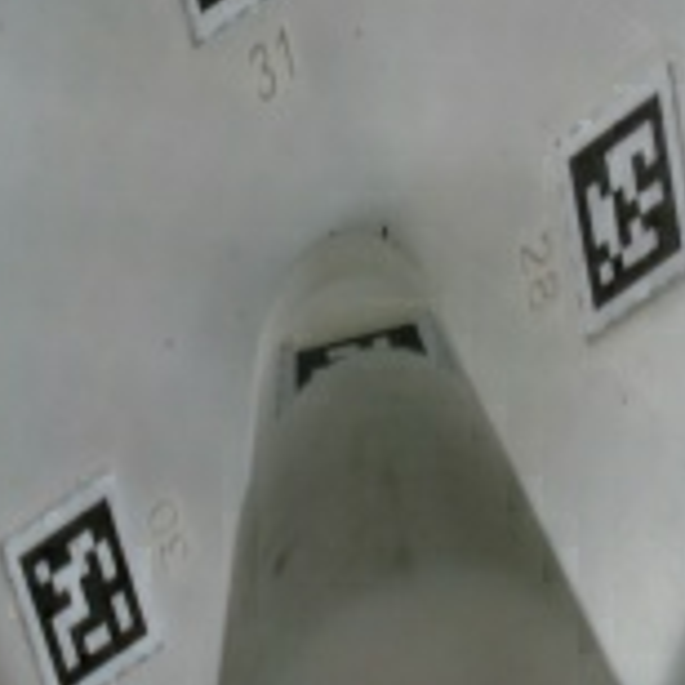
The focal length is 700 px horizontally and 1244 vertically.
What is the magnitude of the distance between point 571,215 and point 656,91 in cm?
2.1

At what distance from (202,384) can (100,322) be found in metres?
0.021

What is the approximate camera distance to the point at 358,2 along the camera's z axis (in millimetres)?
136

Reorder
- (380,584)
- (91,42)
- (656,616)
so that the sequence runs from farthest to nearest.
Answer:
(656,616) → (91,42) → (380,584)

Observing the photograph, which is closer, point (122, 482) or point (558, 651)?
point (558, 651)

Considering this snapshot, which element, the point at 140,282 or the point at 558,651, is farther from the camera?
the point at 140,282

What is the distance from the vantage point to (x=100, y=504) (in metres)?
0.148

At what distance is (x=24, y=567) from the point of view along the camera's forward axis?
148mm

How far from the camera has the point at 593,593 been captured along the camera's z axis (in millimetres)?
157

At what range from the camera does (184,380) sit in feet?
0.474

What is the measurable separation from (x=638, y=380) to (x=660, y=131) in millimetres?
30

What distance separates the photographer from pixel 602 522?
0.154 m

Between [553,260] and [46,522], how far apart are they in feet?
0.358

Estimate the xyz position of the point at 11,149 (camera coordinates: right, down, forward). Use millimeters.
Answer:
(-62, -20, 137)

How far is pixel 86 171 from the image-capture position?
0.453ft

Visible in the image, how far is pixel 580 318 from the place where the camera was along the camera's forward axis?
14.7 centimetres

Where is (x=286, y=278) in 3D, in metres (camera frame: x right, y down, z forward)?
(-0.011, -0.007, 0.142)

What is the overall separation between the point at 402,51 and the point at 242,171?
1.33 inches

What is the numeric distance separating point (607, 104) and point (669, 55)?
0.013 m

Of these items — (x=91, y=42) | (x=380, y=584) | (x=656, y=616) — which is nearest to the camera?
(x=380, y=584)

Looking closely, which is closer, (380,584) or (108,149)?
(380,584)

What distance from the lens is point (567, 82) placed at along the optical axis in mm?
140

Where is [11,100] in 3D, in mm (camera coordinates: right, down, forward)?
(-62, -25, 135)
